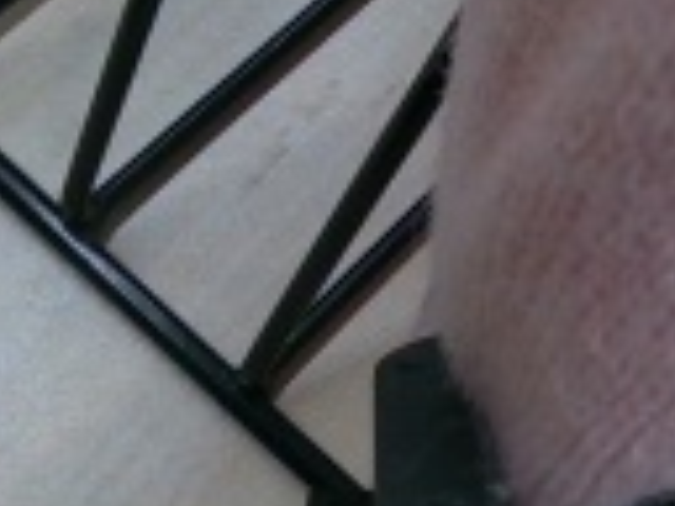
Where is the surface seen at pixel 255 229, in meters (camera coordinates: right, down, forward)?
(-0.011, -0.003, 0.159)

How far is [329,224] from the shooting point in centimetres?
15.2

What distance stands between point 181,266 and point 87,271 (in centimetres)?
1.2

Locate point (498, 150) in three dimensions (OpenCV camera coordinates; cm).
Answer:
(1.1, -0.7, 7.9)

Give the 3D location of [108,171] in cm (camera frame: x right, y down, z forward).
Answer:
(-3.1, -1.1, 15.9)

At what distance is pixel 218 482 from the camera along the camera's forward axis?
5.75 inches

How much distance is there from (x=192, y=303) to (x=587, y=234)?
0.297ft

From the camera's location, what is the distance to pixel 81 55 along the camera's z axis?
165mm

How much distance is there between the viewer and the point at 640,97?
0.065m

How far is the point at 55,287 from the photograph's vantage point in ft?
0.502

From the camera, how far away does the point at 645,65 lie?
6.4 cm

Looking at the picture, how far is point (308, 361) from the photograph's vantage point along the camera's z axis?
153mm

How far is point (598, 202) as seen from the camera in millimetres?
70

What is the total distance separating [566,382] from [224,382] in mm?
77

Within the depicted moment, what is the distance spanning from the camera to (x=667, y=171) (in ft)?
0.212
